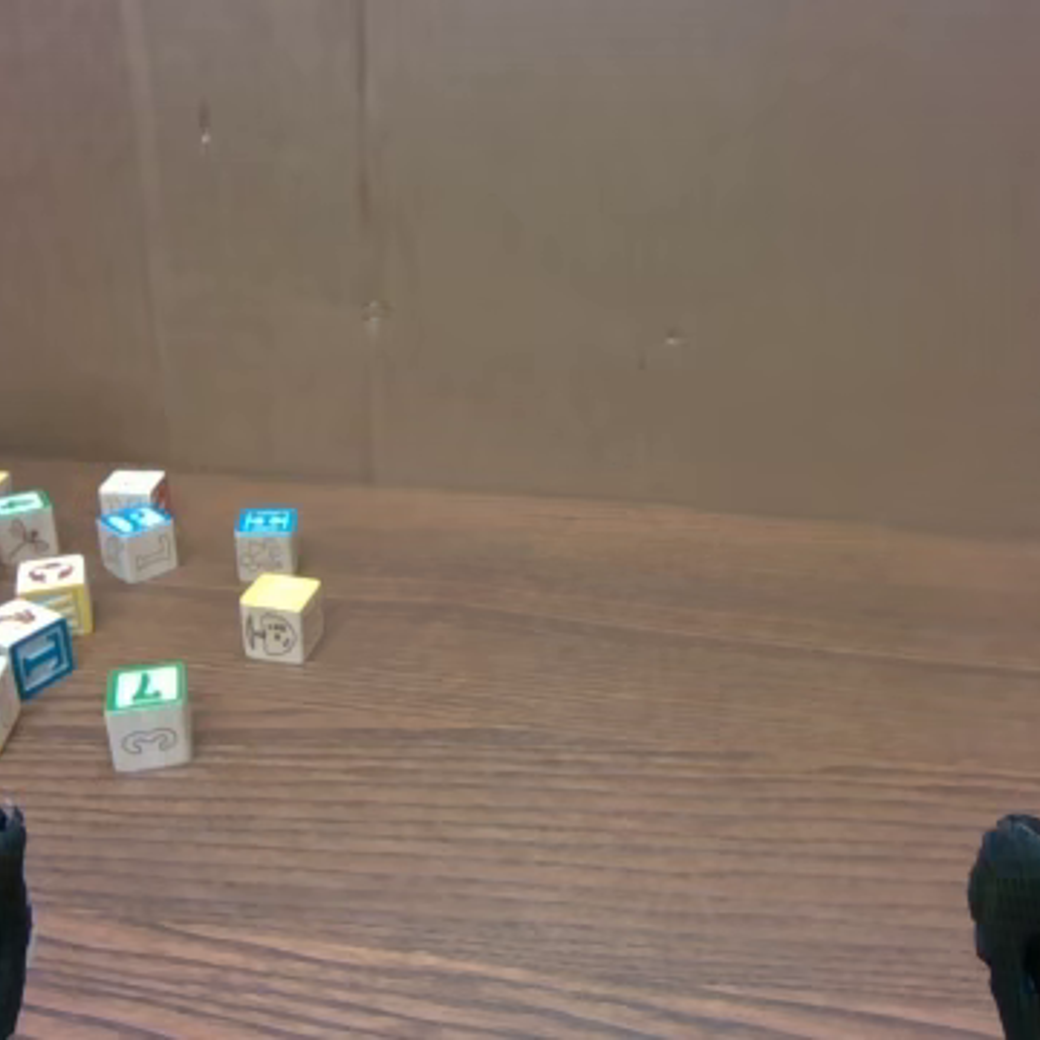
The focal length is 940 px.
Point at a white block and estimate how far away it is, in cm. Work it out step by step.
Position in the image: (134, 530)
Edges: (133, 506), (144, 580)
Size in the image = √((144 − 133)² + (580 − 506)²) = 75 px
Real size ≈ 4.1 cm
Distance from the camera = focal length × real size ÷ size in the image = 940 × 4.1 ÷ 75 = 51.4 cm
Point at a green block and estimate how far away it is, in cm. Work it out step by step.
Position in the image: (145, 683)
Edges: (109, 690), (184, 683)
Size in the image = √((184 − 109)² + (690 − 683)²) = 75 px
Real size ≈ 2.9 cm
Distance from the camera = focal length × real size ÷ size in the image = 940 × 2.9 ÷ 75 = 36.3 cm
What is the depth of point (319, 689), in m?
0.432
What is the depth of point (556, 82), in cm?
53.2
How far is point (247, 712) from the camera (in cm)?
41.4
